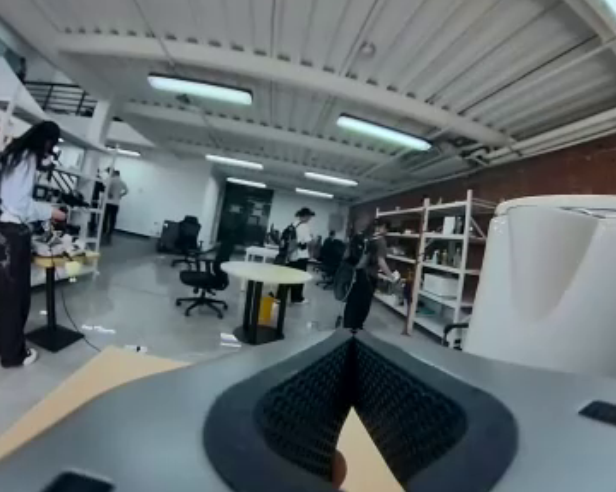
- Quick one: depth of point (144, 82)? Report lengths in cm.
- Around 295.9 cm.
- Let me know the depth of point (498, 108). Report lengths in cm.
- Around 214.1 cm.
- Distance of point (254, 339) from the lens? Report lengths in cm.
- Around 264.6 cm.
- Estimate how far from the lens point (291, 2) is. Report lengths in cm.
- Around 144.6 cm.
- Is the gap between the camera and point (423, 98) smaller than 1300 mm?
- No.
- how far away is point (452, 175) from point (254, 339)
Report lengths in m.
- Around 3.881 m.
